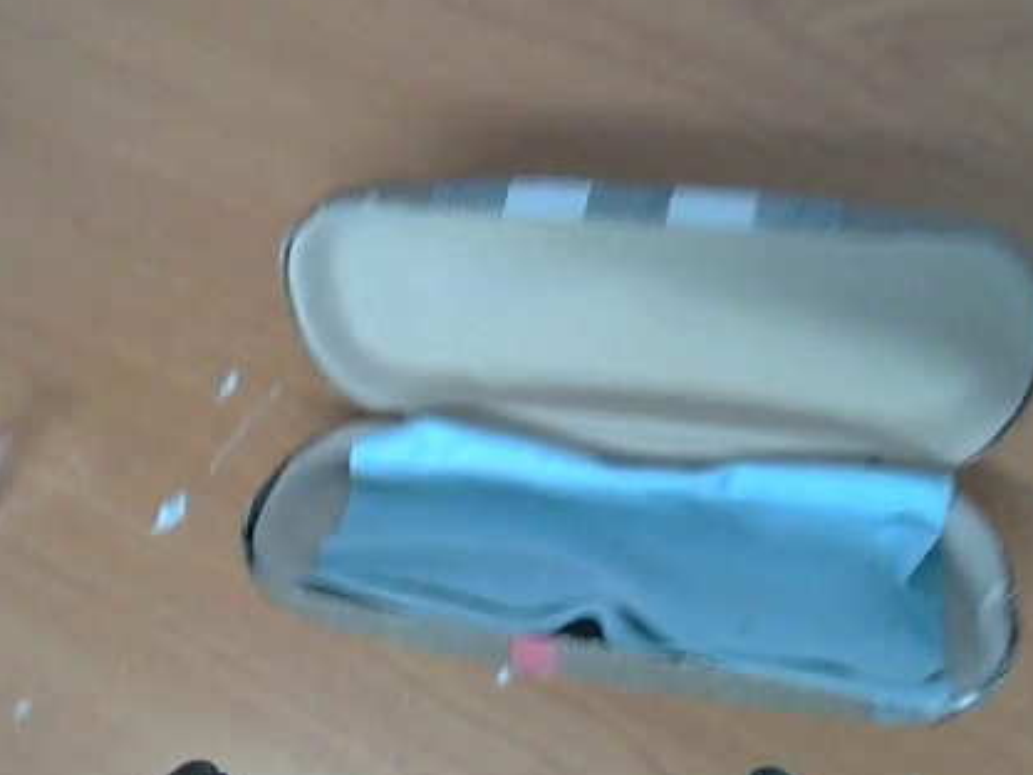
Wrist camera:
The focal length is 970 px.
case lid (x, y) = (667, 328)
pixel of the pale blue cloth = (642, 553)
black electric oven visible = no
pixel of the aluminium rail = no aluminium rail in this image
